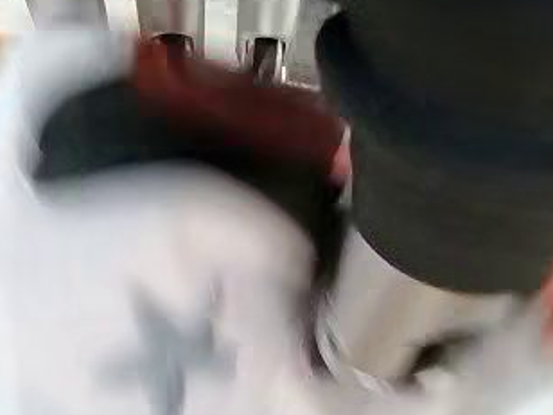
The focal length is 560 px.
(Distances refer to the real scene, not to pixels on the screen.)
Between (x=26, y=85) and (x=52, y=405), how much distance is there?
60 mm

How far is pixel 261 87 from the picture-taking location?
4.32 inches

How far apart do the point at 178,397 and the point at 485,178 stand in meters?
0.061

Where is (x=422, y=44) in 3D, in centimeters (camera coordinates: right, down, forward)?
(1.5, -1.8, 6.3)

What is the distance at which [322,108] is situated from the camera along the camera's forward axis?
0.353 feet

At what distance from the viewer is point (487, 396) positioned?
10.9 centimetres

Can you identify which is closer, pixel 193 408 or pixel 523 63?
pixel 523 63

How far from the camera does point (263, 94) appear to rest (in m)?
0.108

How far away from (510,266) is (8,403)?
0.259ft

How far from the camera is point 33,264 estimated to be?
0.093 m

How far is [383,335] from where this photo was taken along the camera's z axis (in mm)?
101

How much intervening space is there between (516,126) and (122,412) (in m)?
0.072

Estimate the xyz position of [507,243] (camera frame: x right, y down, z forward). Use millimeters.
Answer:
(30, 5, 79)

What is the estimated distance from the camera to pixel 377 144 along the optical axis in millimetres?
73

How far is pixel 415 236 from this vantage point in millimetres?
82

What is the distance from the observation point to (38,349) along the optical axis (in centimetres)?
8.9

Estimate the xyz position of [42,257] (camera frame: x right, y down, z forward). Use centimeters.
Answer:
(-4.1, 0.9, 9.3)

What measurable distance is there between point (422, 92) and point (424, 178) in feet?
0.037

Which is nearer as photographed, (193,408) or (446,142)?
(446,142)
